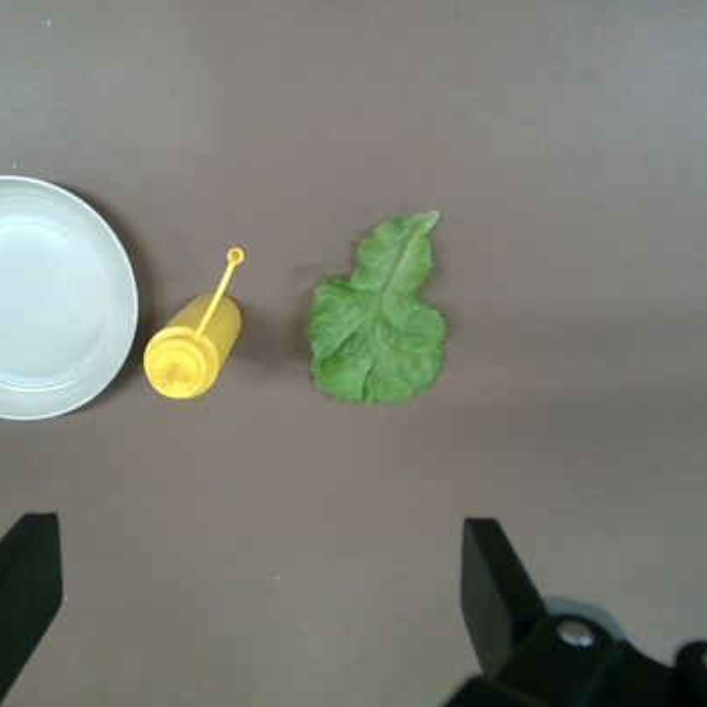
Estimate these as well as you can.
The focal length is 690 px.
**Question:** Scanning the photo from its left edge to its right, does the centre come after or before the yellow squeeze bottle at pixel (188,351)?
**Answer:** after

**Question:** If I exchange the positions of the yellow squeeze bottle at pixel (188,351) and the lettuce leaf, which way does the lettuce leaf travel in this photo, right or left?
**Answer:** left

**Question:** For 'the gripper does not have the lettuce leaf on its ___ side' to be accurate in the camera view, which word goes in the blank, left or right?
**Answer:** left

